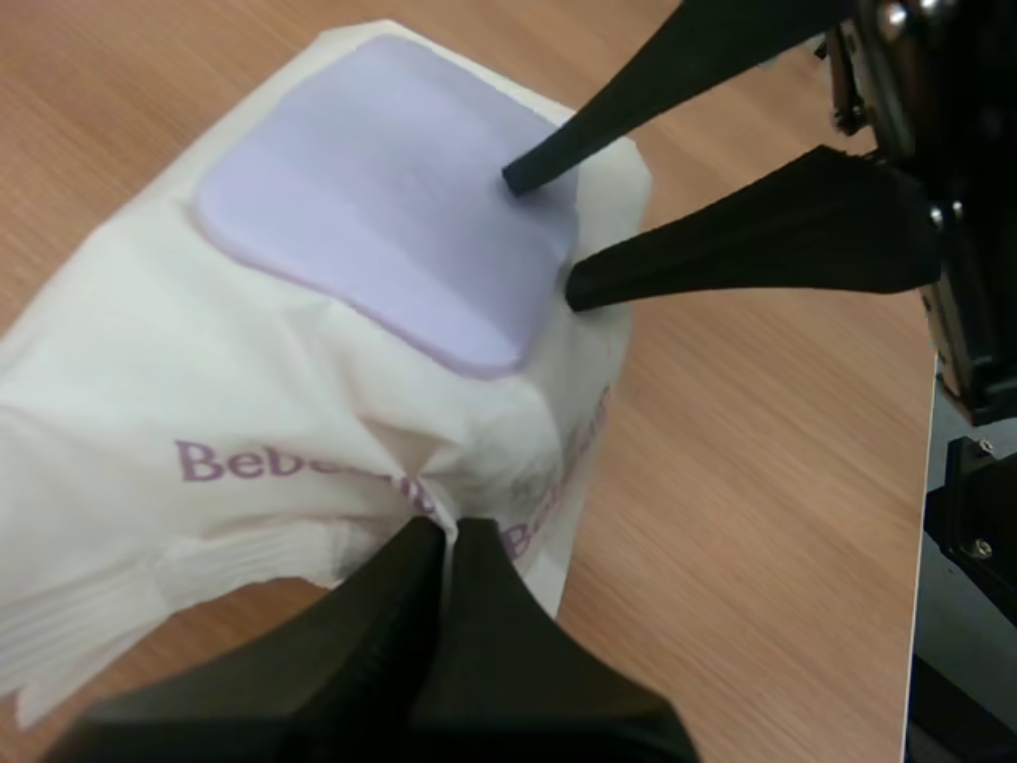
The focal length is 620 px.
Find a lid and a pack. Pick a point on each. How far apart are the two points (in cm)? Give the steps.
Lid: pixel (390, 199), depth ≈ 13.6 cm
Pack: pixel (240, 414), depth ≈ 11.1 cm
Difference across the image ≈ 5.1 cm
Depth difference = 13.6 − 11.1 = 2.5 cm
Total distance = √(difference across the image² + depth difference²) = √(5.1² + 2.5²) = 5.7 cm
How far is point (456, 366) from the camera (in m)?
0.123
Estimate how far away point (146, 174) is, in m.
0.208
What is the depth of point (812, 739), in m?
0.195
